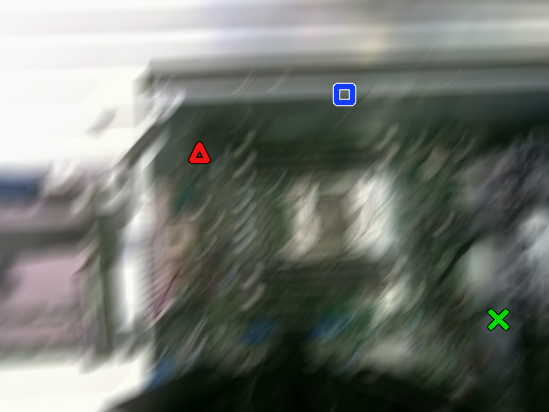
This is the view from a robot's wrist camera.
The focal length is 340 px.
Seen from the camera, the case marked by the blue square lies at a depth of 0.234 m.
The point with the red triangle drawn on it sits 0.361 m from the camera.
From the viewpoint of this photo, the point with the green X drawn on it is 0.365 m away.
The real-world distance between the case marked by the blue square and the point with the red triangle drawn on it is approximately 0.181 m.
